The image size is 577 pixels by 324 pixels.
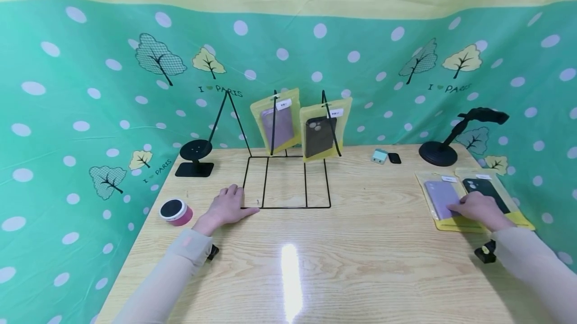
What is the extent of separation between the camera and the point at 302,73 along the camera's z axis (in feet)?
1.620

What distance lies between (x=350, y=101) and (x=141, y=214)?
73.2cm

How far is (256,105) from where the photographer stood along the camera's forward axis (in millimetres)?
463

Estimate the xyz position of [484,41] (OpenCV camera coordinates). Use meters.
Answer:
(0.435, -0.301, 0.472)

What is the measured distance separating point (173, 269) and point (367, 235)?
17.07 inches

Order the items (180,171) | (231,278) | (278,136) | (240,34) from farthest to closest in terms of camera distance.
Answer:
(180,171) → (278,136) → (231,278) → (240,34)

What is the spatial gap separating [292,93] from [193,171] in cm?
43.2

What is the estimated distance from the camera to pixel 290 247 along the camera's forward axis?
51.1cm

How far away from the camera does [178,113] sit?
2.001 ft

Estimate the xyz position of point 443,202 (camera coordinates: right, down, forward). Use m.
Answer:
(0.412, 0.120, 0.569)

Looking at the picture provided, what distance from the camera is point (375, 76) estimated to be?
1.666 ft

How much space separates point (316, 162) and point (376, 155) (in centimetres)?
19.5

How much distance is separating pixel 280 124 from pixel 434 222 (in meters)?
0.483

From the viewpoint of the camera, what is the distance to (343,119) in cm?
49.7

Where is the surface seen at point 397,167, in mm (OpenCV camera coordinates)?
(338, 19, 673)

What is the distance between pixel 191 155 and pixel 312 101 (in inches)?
15.04

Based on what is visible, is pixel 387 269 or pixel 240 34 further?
pixel 387 269

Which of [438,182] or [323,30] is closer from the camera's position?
[323,30]

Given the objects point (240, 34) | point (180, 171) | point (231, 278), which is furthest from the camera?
point (180, 171)

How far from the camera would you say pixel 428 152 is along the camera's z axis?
67.8cm

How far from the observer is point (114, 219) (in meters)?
0.562

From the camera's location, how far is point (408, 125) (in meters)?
0.671

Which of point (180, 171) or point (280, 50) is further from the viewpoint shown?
point (180, 171)
